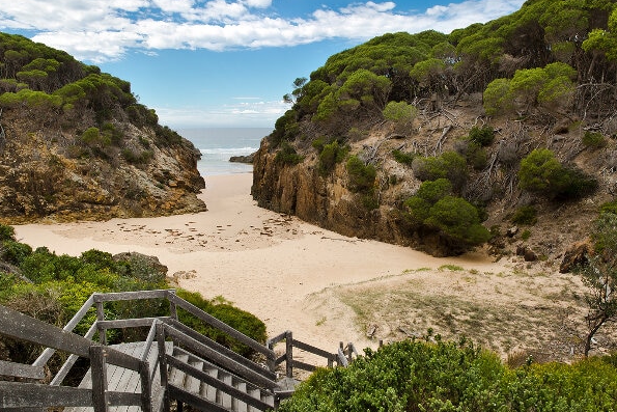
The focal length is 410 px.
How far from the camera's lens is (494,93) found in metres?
20.7

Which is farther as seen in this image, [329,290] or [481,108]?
[481,108]

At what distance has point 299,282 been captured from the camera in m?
16.0

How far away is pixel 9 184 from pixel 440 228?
24.4 m

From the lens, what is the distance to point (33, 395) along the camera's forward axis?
7.86ft

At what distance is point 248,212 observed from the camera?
30497mm

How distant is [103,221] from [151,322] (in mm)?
22512

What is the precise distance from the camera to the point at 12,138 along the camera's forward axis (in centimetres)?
2540

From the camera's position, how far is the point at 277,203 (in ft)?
100

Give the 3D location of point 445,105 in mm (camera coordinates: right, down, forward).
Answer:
(9238, -6795, 27472)

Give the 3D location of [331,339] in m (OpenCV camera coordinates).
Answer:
(0.62, 3.60, 11.12)

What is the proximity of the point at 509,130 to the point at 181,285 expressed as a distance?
18.3 meters

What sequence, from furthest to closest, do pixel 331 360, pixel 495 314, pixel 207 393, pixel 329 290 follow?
pixel 329 290 > pixel 495 314 > pixel 331 360 > pixel 207 393

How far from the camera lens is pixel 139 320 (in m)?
5.56

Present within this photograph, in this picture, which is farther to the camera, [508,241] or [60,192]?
[60,192]

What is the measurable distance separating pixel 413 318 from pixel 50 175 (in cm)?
2354

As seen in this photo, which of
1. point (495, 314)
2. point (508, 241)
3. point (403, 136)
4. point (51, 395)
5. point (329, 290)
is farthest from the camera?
point (403, 136)

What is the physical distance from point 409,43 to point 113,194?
80.9 ft

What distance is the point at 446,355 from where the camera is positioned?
4.08m

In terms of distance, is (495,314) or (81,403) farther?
(495,314)

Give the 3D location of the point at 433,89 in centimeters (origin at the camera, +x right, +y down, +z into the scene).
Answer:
(915, -847, 2966)

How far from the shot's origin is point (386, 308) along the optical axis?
12752mm

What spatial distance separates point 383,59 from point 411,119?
6.95 m
